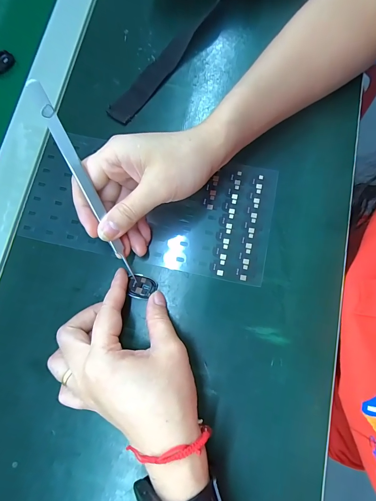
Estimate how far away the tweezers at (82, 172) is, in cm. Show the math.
Edge pixels: (30, 79), (134, 280)
Real size across the view: about 17.2 cm
Apparent size = sqrt((134 - 30)^2 + (280 - 79)^2) = 226 px
Focal length: about 290 px
Depth = focal length * real size / apparent size = 290 * 17.2 / 226 = 22.1 cm
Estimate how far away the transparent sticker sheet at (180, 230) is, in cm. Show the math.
Edge pixels: (31, 189), (269, 232)
Real size across the view: about 22.5 cm
Apparent size = sqrt((269 - 31)^2 + (232 - 189)^2) = 242 px
Depth = focal length * real size / apparent size = 290 * 22.5 / 242 = 27.0 cm
